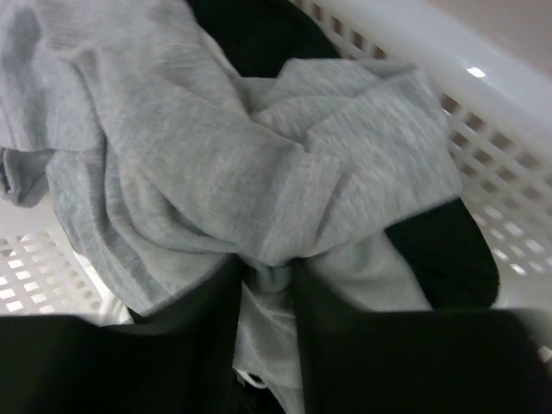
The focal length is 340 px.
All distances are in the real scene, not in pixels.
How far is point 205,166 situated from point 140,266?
6.5 centimetres

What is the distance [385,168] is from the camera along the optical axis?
0.378ft

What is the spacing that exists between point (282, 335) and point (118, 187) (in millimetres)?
97

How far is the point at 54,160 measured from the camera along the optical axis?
165 millimetres

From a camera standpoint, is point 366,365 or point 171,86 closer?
point 366,365

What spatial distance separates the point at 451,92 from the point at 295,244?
0.245ft

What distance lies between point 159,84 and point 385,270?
0.113 m

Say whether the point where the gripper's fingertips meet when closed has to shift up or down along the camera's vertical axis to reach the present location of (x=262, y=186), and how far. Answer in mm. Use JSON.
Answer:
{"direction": "up", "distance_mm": 27}

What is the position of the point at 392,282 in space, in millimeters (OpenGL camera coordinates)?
(46, -29, -136)

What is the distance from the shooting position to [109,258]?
0.514ft

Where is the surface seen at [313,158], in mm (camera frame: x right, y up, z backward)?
(12, 17, -113)

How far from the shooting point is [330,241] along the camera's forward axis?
119 mm

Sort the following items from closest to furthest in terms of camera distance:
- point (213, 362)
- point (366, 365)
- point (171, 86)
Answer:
point (366, 365) → point (213, 362) → point (171, 86)

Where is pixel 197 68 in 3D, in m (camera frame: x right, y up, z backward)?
(-0.032, 0.055, -0.132)

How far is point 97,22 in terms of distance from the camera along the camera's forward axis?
14.7 cm

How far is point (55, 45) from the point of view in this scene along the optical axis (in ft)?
0.482

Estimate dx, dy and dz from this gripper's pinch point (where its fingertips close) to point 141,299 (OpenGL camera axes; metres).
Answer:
(-0.058, -0.022, -0.006)

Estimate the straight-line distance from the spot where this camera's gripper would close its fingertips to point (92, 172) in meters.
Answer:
0.087

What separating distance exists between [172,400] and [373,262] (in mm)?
92

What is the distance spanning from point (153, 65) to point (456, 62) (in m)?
0.109

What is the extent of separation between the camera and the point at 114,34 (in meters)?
0.142

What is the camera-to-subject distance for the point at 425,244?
14.2cm

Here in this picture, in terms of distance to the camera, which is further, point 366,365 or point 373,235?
point 373,235

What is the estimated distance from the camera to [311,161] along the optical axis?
0.113 m

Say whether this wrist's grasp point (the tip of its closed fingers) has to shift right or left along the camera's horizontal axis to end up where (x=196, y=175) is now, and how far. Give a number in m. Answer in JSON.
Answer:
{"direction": "left", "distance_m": 0.024}

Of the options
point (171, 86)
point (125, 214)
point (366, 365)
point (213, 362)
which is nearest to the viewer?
point (366, 365)
